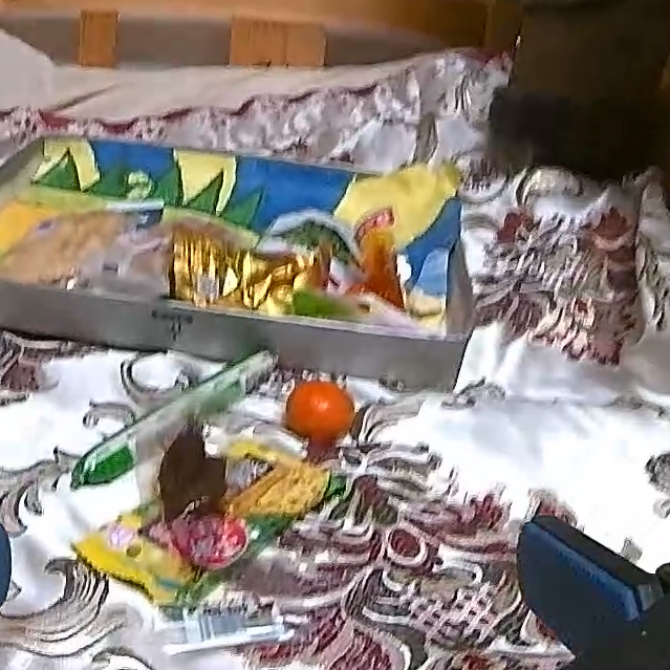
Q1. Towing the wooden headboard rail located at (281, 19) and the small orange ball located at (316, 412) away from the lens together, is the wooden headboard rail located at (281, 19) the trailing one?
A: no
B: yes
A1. A

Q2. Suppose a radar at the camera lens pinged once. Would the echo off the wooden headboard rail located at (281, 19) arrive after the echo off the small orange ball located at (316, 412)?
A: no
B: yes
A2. B

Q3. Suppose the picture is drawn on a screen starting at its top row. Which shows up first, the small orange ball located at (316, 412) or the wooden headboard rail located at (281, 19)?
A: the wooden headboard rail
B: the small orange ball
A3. A

